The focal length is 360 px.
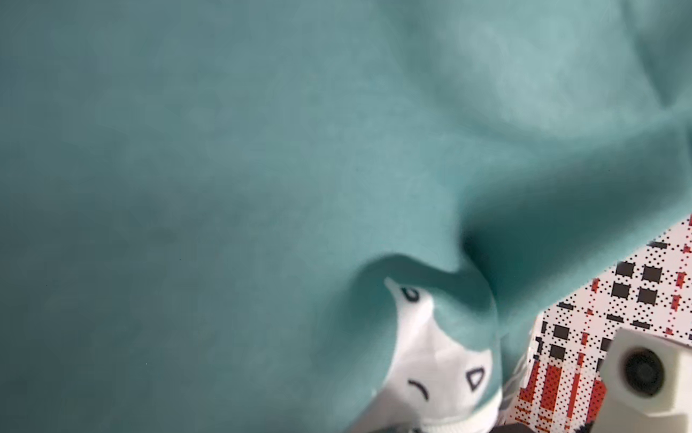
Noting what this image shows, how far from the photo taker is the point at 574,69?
5.9cm

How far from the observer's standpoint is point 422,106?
6.4 cm

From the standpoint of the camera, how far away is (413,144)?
68mm

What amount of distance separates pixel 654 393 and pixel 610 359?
0.024 metres

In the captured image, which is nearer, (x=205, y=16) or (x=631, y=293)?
(x=205, y=16)

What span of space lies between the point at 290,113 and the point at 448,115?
1.11 inches

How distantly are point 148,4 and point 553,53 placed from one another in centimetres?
5.9

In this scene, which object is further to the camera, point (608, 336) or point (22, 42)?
point (608, 336)

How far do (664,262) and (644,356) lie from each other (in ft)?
1.442

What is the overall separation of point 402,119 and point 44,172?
0.050 meters

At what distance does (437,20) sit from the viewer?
0.058m

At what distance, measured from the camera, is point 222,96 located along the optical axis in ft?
0.180

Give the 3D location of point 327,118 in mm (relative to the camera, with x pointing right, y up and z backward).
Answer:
(-2, 14, -60)

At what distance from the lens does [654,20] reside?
5.5 centimetres

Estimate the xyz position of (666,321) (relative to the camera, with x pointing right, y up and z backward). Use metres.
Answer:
(0.461, -0.140, -0.439)

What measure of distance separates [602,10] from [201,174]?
67 millimetres

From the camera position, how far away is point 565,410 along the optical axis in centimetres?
50.5

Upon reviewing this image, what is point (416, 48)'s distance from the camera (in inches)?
2.35

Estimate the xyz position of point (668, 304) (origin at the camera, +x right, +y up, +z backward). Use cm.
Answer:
(46.3, -11.6, -43.9)

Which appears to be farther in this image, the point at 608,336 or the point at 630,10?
the point at 608,336

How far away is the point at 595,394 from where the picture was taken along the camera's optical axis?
482 mm
